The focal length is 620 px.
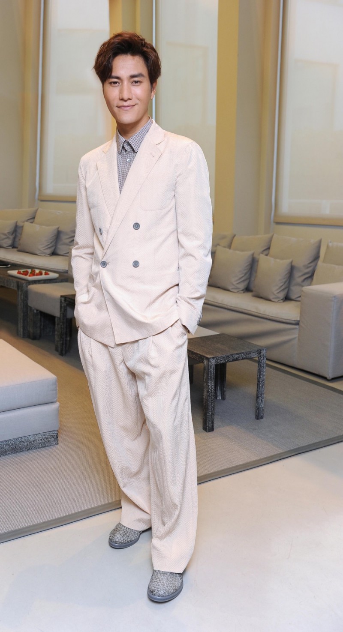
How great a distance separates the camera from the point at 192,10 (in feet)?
23.4

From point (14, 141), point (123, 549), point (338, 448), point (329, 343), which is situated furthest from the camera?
point (14, 141)

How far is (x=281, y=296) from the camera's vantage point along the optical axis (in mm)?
4762

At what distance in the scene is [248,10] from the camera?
5.98m

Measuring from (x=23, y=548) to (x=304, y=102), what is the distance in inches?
199

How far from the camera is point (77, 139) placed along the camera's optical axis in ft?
29.8

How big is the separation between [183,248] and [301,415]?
1.95m

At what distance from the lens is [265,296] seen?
4.82m

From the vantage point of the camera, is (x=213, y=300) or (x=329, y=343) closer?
(x=329, y=343)

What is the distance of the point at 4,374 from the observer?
2902mm

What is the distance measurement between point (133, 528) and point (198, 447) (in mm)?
893

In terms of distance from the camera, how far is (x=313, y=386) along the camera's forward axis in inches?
155

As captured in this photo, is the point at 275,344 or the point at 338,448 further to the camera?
the point at 275,344

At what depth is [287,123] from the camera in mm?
6125

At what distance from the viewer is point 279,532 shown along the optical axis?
222cm

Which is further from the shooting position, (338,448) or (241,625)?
(338,448)

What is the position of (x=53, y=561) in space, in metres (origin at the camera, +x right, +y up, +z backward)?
(-0.38, -0.80, -2.01)

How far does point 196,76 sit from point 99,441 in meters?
5.31

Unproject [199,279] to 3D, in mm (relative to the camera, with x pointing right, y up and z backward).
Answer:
(79, 103, -1744)

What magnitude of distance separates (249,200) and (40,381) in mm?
4027

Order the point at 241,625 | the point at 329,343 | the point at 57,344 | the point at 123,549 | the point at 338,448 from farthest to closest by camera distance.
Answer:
the point at 57,344 → the point at 329,343 → the point at 338,448 → the point at 123,549 → the point at 241,625

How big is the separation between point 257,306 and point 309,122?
7.33 ft

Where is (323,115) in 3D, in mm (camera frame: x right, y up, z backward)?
(1397, 1849, -5691)
